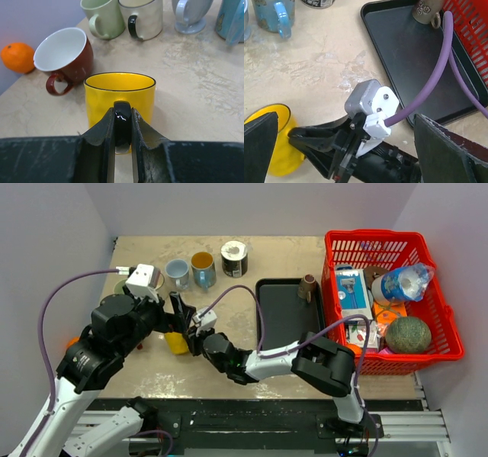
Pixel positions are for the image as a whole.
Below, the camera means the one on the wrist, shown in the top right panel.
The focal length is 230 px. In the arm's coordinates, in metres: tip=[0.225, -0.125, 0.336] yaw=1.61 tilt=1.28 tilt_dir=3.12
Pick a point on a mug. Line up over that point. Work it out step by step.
Mug: at (286, 155)
Going straight down, the gripper lands at: (325, 148)
Error right in the image ≈ -0.048 m
Error up in the image ≈ 0.001 m
Image right, in the arm's axes = (cos(yaw), sin(yaw)) = (cos(1.61), sin(1.61)) = (-0.039, 0.999)
Image up, in the arm's axes = (-sin(yaw), cos(yaw)) = (-0.999, -0.039)
Move = error right · image right + error up · image up = -0.048 · (-0.039, 0.999) + 0.001 · (-0.999, -0.039) = (0.001, -0.048) m
New position = tip + move = (0.225, -0.125) + (0.001, -0.048) = (0.226, -0.173) m
Length of the move = √(0.001² + (-0.048)²) = 0.048 m
Lined up already (within 0.02 m)? 0.048 ≥ 0.02, so no
